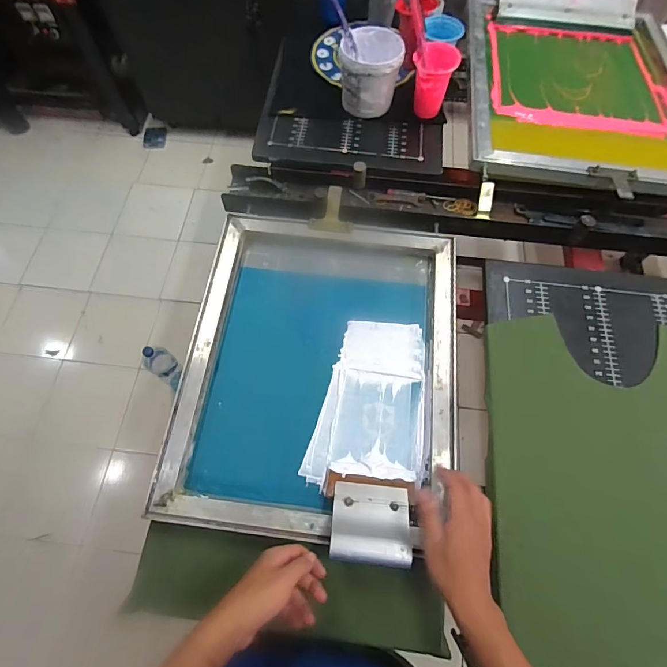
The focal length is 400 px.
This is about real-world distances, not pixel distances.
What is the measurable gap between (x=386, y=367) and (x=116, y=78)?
1830mm

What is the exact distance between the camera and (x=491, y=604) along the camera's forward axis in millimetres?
427

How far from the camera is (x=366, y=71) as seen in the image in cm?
76.4

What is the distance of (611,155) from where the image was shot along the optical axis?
0.746 meters

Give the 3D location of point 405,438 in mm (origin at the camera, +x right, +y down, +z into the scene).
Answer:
(107, 158, 598)

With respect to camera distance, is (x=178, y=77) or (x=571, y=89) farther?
(x=178, y=77)

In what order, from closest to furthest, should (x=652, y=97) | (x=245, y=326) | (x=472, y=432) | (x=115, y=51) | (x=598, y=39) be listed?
(x=245, y=326) → (x=472, y=432) → (x=652, y=97) → (x=598, y=39) → (x=115, y=51)

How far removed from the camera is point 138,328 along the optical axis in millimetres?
1498

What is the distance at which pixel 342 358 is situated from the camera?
25.40 inches

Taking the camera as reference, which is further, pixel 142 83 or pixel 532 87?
pixel 142 83

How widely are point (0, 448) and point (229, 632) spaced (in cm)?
140.3

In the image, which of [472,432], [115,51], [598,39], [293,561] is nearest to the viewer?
[293,561]

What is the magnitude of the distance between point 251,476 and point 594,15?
48.90 inches

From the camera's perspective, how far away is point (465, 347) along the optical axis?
761 millimetres

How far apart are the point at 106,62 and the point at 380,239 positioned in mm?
1640

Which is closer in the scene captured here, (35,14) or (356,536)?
(356,536)

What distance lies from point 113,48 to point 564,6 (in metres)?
1.598

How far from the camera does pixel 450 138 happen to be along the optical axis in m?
0.844

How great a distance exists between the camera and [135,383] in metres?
1.417

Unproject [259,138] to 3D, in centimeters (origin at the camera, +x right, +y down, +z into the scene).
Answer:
(-15.8, -41.2, 84.0)

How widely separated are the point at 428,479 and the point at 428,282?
1.054ft

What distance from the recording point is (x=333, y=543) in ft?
1.605

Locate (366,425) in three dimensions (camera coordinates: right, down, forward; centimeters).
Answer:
(4.9, 14.0, 60.7)
